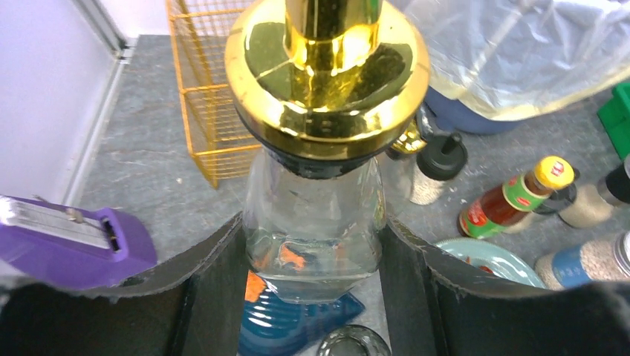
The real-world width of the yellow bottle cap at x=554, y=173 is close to 1.3 inches.
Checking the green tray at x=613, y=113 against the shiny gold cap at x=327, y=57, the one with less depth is the shiny gold cap.
